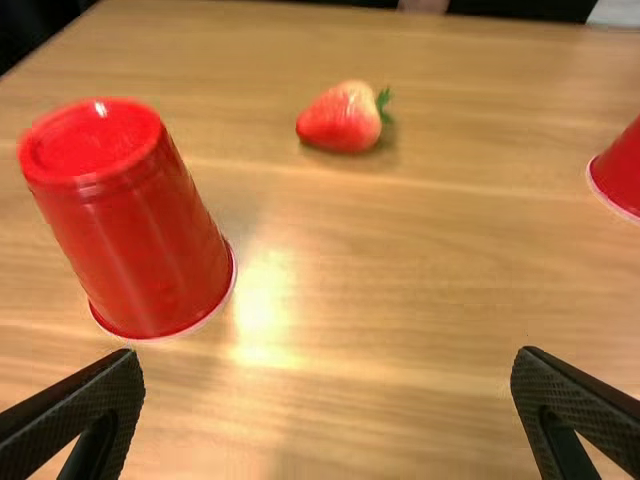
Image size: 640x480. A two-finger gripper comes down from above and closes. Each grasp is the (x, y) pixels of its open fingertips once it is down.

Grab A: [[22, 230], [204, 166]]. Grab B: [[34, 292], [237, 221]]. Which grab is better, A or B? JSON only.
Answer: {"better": "A", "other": "misses"}

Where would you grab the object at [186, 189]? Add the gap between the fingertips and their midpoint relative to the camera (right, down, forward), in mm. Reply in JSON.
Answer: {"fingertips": [[21, 236], [205, 162]], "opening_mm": 89, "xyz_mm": [-99, -20, 190]}

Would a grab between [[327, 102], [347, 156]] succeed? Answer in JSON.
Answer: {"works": true}

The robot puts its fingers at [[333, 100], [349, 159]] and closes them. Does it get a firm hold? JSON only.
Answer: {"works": true}

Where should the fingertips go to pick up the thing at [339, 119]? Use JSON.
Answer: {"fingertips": [[291, 114], [392, 121]]}

